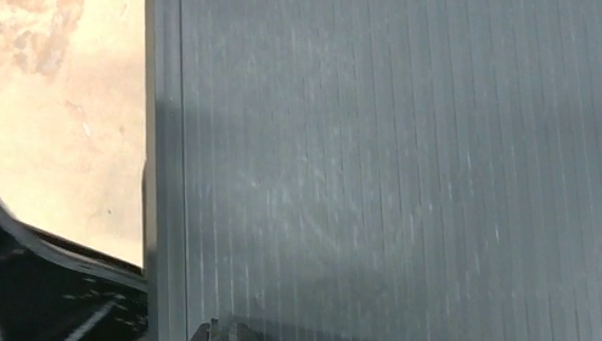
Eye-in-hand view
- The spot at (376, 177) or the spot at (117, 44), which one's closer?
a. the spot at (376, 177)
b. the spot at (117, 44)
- a.
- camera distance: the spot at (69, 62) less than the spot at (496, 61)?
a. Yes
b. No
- b.
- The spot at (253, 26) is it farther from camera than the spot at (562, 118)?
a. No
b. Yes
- b.
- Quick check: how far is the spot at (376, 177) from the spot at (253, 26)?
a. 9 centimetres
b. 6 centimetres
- b.
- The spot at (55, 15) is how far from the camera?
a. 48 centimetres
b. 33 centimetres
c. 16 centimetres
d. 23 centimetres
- b.
